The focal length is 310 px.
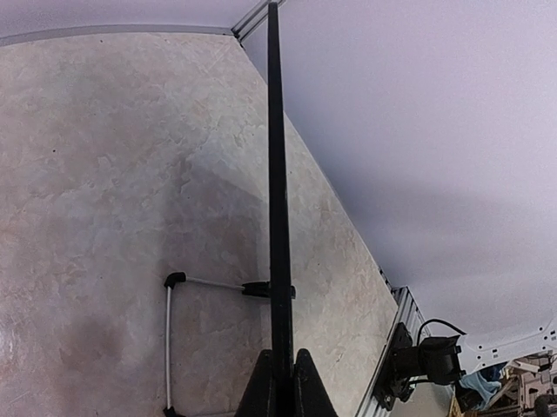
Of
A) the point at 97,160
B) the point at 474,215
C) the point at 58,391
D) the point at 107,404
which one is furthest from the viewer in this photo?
the point at 474,215

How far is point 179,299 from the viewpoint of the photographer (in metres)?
0.301

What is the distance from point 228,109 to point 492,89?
1.566 feet

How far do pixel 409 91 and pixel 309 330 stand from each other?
463mm

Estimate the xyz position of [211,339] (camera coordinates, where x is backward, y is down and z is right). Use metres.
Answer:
(-0.307, 0.141, -0.074)

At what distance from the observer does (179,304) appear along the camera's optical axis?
298mm

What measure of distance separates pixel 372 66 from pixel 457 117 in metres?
0.192

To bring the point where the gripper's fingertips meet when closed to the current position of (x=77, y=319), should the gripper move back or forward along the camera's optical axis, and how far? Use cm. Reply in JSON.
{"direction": "forward", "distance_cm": 12.3}

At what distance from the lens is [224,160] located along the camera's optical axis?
1.404 ft

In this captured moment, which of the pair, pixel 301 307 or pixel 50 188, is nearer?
pixel 50 188

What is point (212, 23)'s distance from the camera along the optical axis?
55.4cm

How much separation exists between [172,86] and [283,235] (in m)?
0.396

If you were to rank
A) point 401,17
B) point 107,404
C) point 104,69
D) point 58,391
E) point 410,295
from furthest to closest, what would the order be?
point 410,295 > point 401,17 > point 104,69 > point 107,404 > point 58,391

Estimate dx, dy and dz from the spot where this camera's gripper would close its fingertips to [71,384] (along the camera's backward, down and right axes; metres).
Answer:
(-0.095, 0.098, -0.177)

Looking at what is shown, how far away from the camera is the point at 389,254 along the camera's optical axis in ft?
2.230

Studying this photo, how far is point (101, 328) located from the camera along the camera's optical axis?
23.0cm

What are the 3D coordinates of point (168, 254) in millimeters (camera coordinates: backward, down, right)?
(-312, 49, -118)

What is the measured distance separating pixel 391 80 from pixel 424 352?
0.513 meters

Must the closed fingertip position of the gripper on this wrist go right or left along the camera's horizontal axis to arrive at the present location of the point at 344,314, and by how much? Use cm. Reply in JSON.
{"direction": "right", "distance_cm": 10.7}

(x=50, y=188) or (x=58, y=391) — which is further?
(x=50, y=188)

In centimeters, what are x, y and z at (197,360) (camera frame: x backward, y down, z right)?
(-28.4, 15.7, -8.5)

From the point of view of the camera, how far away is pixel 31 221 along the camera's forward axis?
216mm

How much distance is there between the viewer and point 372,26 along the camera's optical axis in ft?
1.667

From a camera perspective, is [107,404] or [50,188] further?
[50,188]

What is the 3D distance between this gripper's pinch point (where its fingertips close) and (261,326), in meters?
0.284

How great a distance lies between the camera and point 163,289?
0.957 ft

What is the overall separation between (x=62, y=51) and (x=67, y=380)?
0.370 m
